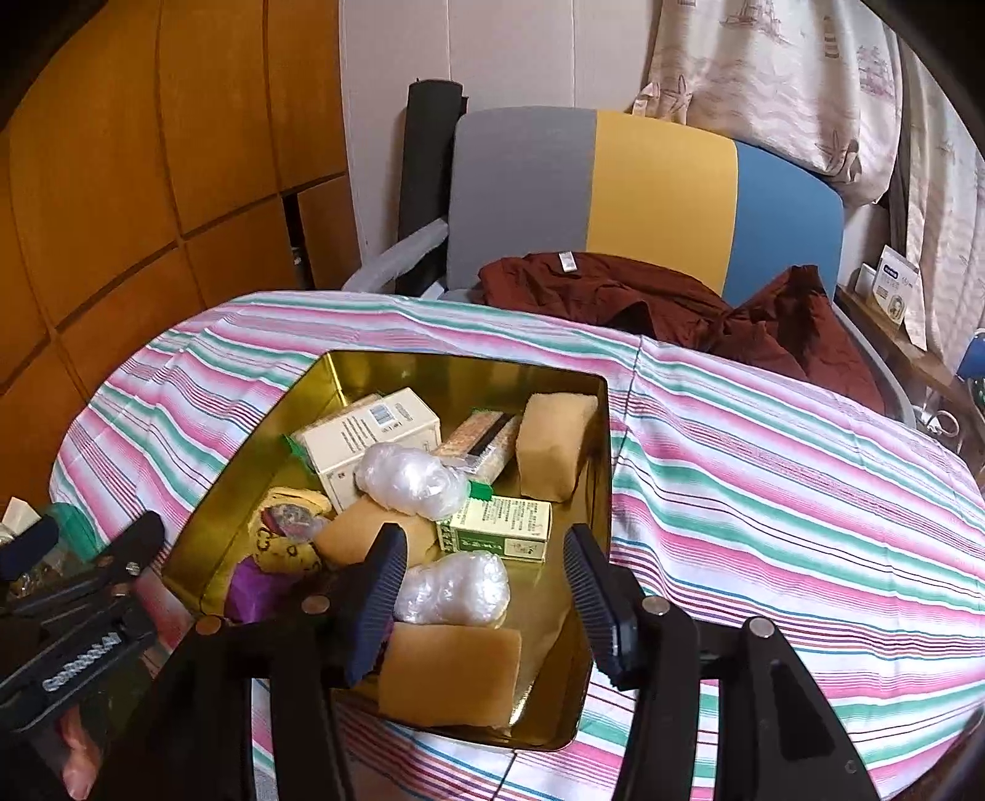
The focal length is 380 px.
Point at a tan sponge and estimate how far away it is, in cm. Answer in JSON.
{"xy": [450, 672], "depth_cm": 15.6}
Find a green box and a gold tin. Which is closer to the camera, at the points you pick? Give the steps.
Green box: at (499, 530), depth ≈ 22.8 cm
Gold tin: at (468, 370), depth ≈ 34.1 cm
Depths: 22.8 < 34.1
Answer: green box
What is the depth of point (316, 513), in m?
0.23
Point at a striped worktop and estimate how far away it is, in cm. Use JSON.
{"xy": [770, 481], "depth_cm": 28.6}
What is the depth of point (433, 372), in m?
0.35
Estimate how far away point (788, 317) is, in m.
0.64
